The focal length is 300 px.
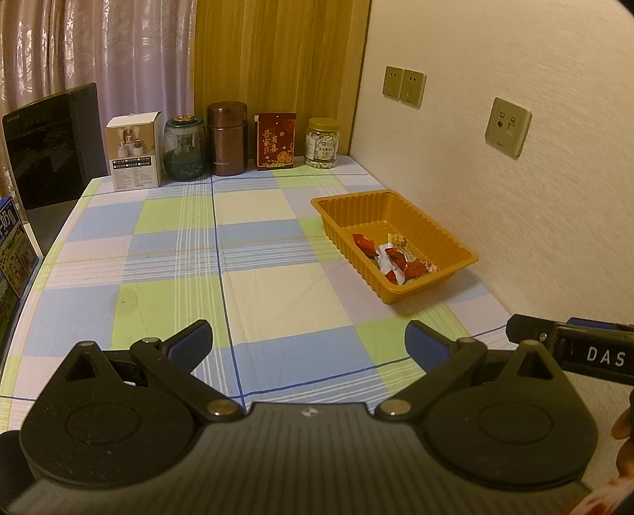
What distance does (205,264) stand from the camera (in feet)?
1.63

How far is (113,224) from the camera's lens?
1.829ft

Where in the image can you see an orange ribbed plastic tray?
(335, 222)

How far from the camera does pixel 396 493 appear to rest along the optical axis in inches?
1.41

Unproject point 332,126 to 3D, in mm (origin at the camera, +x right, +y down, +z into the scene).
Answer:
(69, -358, 801)

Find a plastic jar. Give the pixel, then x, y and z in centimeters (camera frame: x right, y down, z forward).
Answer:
[322, 143], at (4.1, -31.0, 81.4)

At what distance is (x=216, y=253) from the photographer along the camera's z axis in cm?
52.3

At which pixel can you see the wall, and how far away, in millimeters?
(515, 178), 410 millimeters

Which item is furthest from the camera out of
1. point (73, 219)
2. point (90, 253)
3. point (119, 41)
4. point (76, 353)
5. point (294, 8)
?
point (119, 41)

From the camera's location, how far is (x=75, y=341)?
323mm

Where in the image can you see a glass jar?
(184,149)

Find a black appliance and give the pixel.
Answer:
(48, 155)

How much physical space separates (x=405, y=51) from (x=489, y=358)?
774 mm

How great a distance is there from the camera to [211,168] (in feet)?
2.56

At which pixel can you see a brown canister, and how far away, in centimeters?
(228, 139), 72.3 centimeters

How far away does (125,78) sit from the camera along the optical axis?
1178 millimetres

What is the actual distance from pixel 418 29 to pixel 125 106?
1.50 metres

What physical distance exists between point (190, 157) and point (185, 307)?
0.46 metres

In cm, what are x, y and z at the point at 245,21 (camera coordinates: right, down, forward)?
(-17.0, -61.9, 61.3)

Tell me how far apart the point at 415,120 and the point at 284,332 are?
1.873ft

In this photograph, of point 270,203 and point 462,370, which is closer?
point 462,370

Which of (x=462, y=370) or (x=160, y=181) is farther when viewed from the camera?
(x=160, y=181)

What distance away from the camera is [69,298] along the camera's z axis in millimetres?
380
